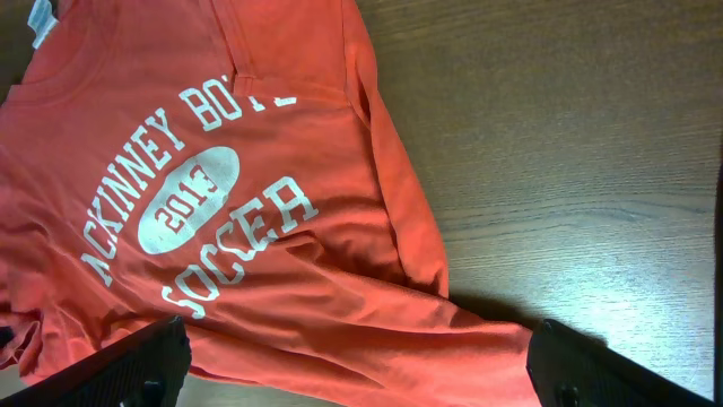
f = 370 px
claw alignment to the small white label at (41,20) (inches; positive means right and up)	-11.7, +3.3
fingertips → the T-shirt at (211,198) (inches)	11.6
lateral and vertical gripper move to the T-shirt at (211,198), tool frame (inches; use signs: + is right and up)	-5.6, -2.8
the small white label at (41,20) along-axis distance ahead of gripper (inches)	12.0
